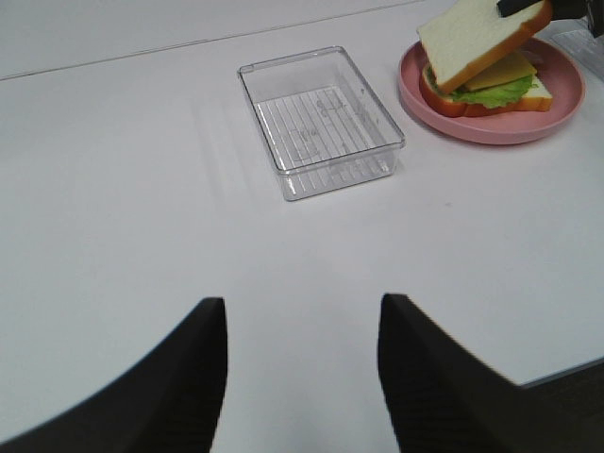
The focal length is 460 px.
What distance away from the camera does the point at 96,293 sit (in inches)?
16.40

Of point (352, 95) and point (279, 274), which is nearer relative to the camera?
point (279, 274)

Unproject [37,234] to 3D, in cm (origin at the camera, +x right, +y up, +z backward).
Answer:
(-25.9, -2.8, -46.3)

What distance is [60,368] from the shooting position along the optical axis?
1.221ft

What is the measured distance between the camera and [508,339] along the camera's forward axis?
37.1cm

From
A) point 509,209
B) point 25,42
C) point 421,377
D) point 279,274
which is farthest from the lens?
point 25,42

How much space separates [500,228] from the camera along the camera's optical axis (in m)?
0.44

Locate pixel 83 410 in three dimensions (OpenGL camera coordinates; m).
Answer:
(-0.032, -0.031, -0.070)

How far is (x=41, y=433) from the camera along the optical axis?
0.06 m

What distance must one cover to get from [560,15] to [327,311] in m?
0.37

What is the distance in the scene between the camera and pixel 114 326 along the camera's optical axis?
0.39 metres

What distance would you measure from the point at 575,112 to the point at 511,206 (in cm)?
13.7

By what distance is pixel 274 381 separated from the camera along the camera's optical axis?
14.05 inches

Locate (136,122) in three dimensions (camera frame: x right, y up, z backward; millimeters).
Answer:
(-200, 102, -572)

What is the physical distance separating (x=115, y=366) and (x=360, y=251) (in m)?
0.23

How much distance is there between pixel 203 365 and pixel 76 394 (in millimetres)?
323

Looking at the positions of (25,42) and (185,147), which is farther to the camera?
(25,42)

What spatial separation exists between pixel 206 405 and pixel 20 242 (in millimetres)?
440

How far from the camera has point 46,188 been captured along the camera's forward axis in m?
0.51

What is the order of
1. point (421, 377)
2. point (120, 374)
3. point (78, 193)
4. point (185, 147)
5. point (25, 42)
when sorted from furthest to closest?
1. point (25, 42)
2. point (185, 147)
3. point (78, 193)
4. point (120, 374)
5. point (421, 377)

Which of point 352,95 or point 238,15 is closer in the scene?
point 352,95

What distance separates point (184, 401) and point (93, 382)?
331 millimetres

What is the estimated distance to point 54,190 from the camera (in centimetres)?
50.2
